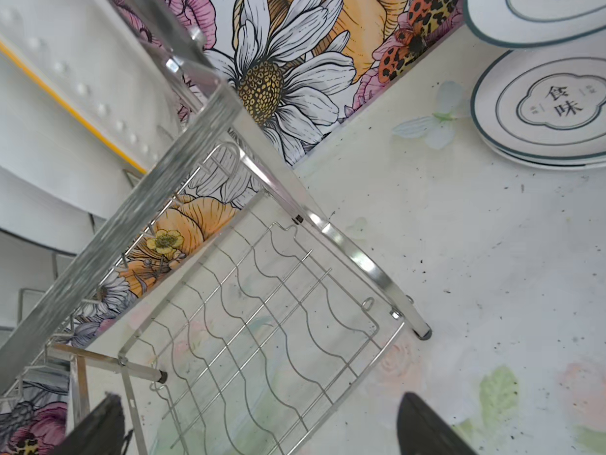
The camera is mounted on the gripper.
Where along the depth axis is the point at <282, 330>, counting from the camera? Maybe 44.0 centimeters.
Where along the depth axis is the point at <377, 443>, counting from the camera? Maybe 33.6 centimeters.
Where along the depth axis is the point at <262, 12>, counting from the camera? Maybe 43.4 centimeters.
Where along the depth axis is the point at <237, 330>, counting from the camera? Maybe 47.1 centimeters.
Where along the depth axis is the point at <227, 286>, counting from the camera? Maybe 52.0 centimeters.
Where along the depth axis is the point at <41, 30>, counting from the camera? Maybe 9.7 centimeters.
